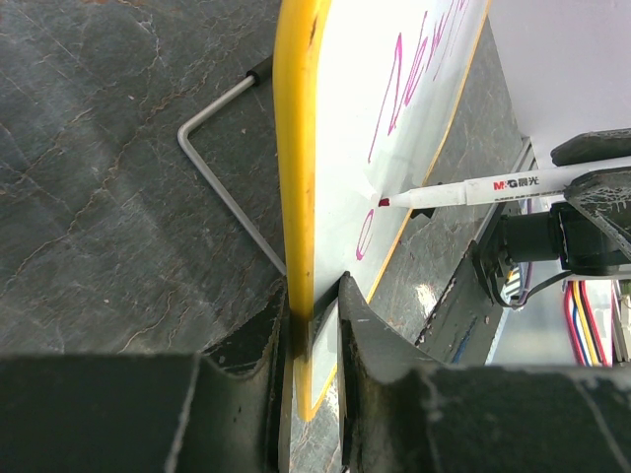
Operator: How much farther forward along the gripper's axis is the whiteboard at x=390, y=61 than the fingertips? Roughly is fine.
Robot: 2 cm.
Operator: How far laterally do the gripper fingers have to travel to be aligned with the whiteboard at x=390, y=61? Roughly is fine.
Robot: Right: 2 cm.
